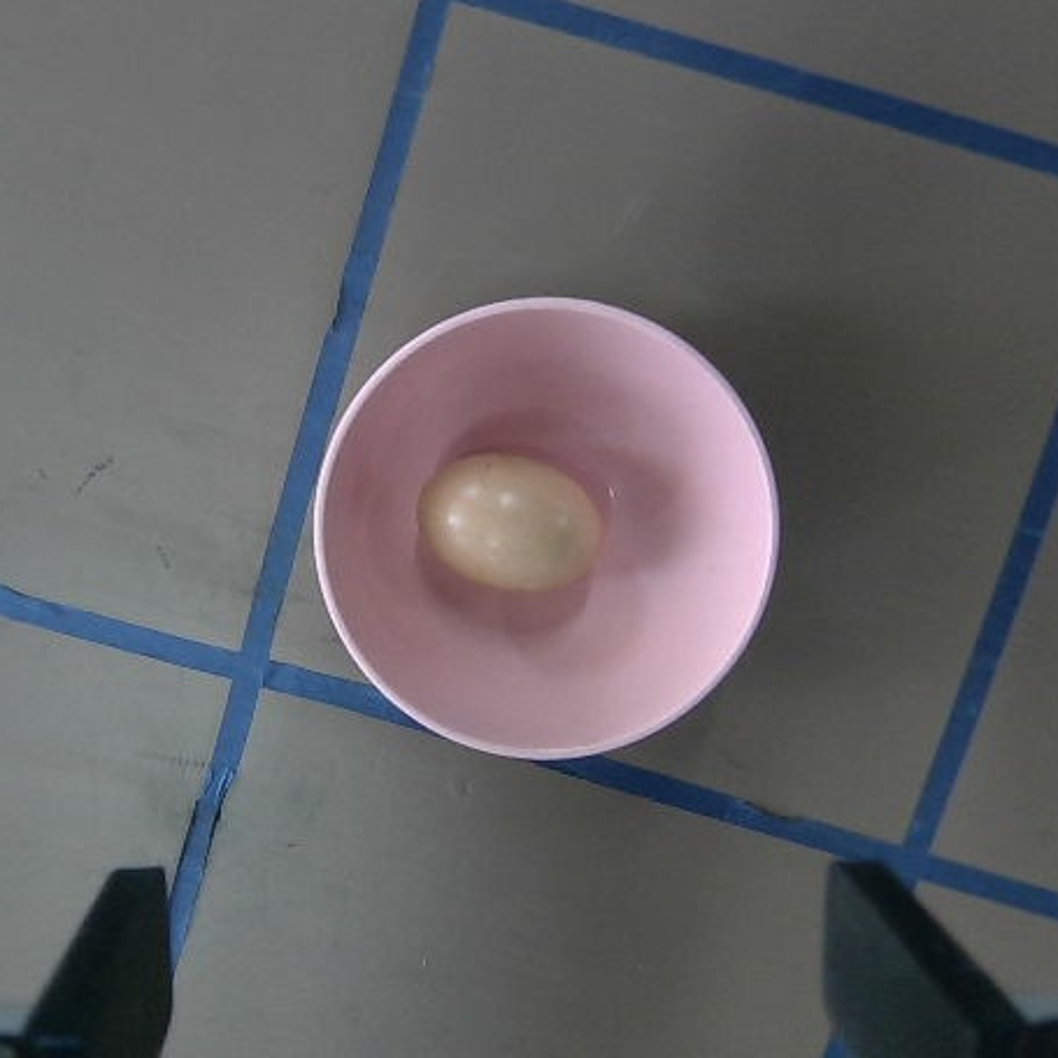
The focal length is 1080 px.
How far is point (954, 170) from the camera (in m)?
0.35
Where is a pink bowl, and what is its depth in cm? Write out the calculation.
Location: (577, 384)
Endpoints: (317, 527), (775, 527)
Size in the image = 775 - 317 = 458 px
Actual size ≈ 13.3 cm
Distance from the camera = focal length · actual size / size in the image = 1080 · 13.3 / 458 = 31.4 cm
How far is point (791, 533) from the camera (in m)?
0.37
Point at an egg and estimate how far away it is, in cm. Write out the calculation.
Location: (505, 517)
Endpoints: (421, 492), (595, 550)
Size in the image = √((595 - 421)² + (550 - 492)²) = 183 px
Actual size ≈ 5.8 cm
Distance from the camera = focal length · actual size / size in the image = 1080 · 5.8 / 183 = 34.2 cm
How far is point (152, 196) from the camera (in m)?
0.36
